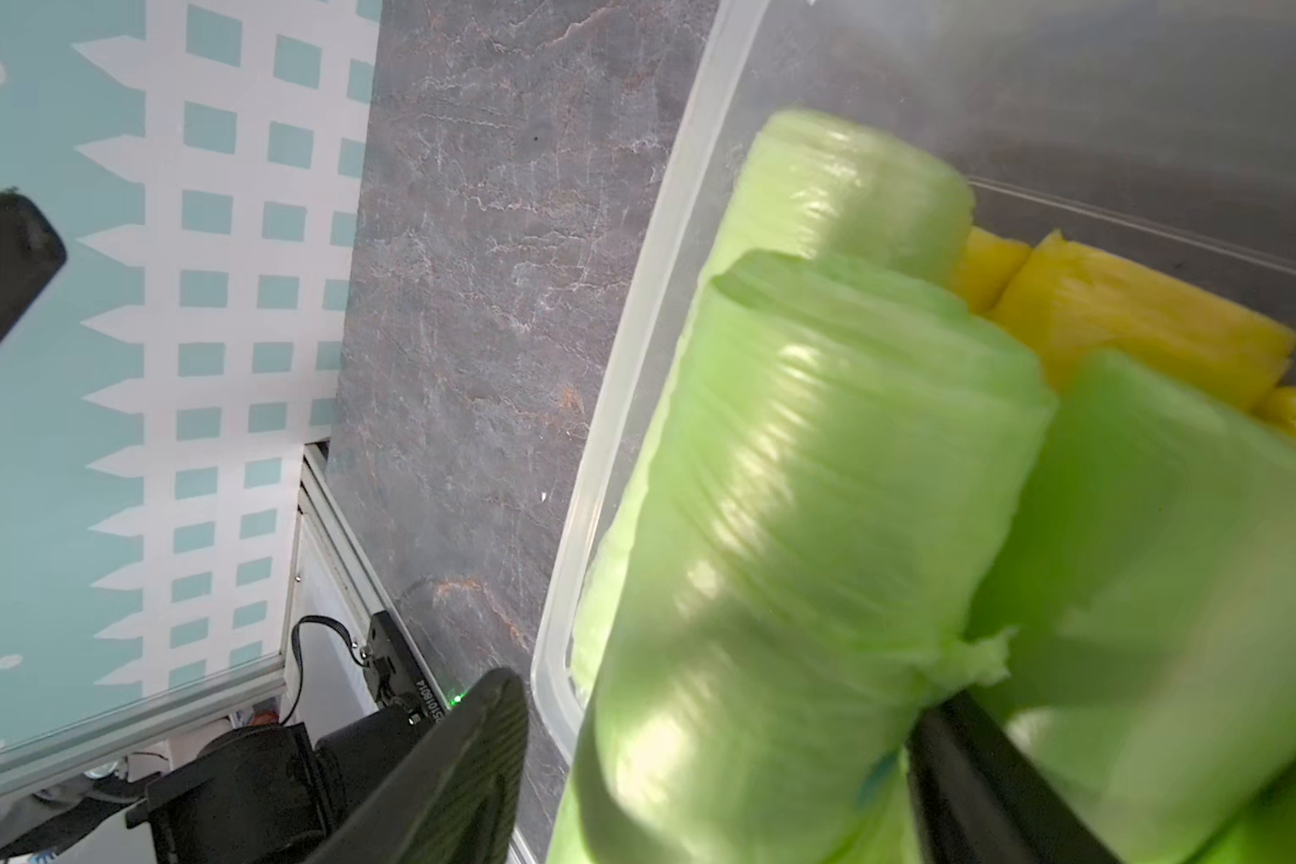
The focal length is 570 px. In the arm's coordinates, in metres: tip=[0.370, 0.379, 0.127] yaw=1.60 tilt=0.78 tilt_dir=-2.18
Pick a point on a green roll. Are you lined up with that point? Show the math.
Green roll: pixel (1212, 585)
Spot straight below the gripper: (937, 545)
Gap right in the picture ≈ 0.063 m
Gap up in the picture ≈ 0.026 m (as if seen from straight overhead; perspective puts the point's pixel below the landing spot)
Picture right, in the arm's axes = (cos(yaw), sin(yaw)) = (cos(1.60), sin(1.60)) = (-0.029, 1.000)
Picture up, in the arm's axes = (-sin(yaw), cos(yaw)) = (-1.000, -0.029)
Move = gap right · picture right + gap up · picture up = 0.063 · (-0.029, 1.000) + 0.026 · (-1.000, -0.029) = (-0.028, 0.062) m
New position = tip + move = (0.370, 0.379) + (-0.028, 0.062) = (0.342, 0.441) m
Distance to move = √((-0.028)² + 0.062²) = 0.068 m
Lined up (within 0.02 m)? 0.068 ≥ 0.02, so no
